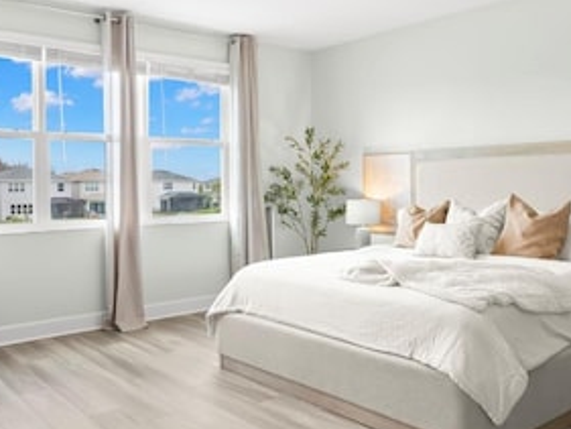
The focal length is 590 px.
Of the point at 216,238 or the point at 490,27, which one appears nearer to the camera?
the point at 490,27

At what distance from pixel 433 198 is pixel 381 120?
3.59 ft

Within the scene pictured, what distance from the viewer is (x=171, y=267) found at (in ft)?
18.1

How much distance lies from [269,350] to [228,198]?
2.69m

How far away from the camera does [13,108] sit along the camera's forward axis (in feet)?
15.4

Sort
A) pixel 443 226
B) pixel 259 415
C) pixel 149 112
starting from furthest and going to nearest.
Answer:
pixel 149 112 → pixel 443 226 → pixel 259 415

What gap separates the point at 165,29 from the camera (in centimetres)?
540

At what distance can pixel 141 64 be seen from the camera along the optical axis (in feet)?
17.3

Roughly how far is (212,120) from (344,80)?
147 centimetres

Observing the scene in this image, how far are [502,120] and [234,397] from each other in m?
3.05

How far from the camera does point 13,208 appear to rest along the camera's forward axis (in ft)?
15.4

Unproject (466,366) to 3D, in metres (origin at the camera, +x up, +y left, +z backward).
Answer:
(-0.63, -0.76, -2.49)

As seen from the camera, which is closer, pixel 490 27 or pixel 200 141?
pixel 490 27

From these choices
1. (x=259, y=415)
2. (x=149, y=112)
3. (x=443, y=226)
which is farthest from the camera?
(x=149, y=112)

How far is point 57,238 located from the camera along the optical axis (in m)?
4.84

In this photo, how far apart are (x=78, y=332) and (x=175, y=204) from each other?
1448 millimetres

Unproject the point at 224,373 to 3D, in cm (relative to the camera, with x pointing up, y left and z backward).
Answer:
(-102, 39, -387)

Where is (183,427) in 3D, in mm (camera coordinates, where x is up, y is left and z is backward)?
(-1066, 508, -3031)

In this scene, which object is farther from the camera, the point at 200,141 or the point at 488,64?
the point at 200,141

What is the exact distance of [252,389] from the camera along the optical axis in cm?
355

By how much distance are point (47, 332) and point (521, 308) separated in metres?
3.66

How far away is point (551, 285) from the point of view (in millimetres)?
2971

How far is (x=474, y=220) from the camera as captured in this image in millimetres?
4154
